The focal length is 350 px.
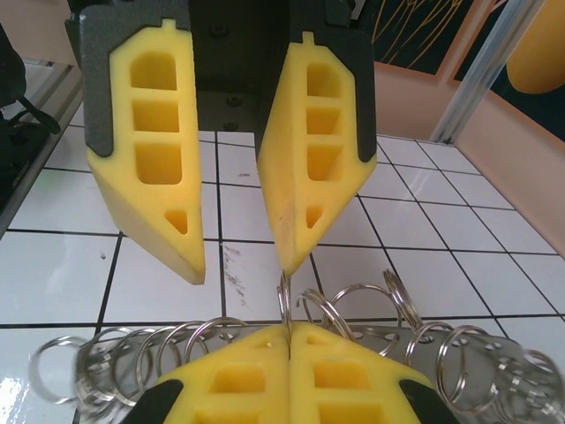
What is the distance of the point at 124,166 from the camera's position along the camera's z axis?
8.1 cm

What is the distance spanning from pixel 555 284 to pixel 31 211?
24.87 inches

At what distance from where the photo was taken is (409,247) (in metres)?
0.44

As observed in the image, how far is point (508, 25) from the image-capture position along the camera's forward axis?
64.6 cm

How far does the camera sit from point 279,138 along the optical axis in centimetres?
10.7

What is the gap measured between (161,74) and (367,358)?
85 mm

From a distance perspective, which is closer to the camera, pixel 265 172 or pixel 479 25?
pixel 265 172

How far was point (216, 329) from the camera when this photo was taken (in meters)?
0.30

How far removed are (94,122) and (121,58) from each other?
0.02 meters

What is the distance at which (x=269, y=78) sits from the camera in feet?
0.39

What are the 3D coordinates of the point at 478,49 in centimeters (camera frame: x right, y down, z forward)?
(39.0, -33.0, 68.8)

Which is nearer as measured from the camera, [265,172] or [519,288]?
[265,172]

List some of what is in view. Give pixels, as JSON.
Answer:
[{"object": "band", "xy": [414, 339]}]

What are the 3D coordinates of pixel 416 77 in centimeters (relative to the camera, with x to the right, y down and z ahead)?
(27.3, -28.2, 70.6)

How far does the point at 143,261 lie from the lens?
1.088 ft

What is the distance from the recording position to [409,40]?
2.148ft

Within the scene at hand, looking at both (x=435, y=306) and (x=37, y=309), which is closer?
(x=37, y=309)

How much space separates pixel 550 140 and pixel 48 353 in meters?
0.74
